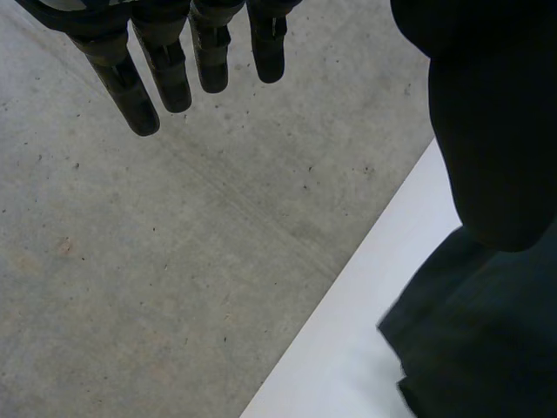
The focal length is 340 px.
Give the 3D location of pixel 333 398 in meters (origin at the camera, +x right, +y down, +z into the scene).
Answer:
(0.060, 0.205, 0.374)

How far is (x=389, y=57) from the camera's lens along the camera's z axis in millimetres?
735

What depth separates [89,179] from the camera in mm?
587

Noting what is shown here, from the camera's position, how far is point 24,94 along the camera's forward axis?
58.6 centimetres

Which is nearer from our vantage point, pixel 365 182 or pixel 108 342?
pixel 108 342

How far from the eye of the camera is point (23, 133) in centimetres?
57.7

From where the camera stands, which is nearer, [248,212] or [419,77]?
[248,212]

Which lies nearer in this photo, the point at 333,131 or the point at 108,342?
the point at 108,342

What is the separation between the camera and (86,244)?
0.573 m

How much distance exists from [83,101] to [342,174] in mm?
494

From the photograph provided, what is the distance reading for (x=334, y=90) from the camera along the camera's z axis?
2.295 feet

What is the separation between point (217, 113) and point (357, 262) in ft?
1.243

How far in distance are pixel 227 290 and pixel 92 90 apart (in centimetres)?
43.3

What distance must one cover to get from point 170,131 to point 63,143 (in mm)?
179

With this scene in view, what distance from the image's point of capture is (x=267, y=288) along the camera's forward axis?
0.620 meters

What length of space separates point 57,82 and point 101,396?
541 millimetres

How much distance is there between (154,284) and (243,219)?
0.190 metres

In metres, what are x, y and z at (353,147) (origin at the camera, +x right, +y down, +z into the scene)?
(0.150, -0.130, 0.690)

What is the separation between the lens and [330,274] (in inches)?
25.42

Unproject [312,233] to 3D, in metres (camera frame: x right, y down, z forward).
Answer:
(0.062, 0.041, 0.650)

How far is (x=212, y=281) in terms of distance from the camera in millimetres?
604
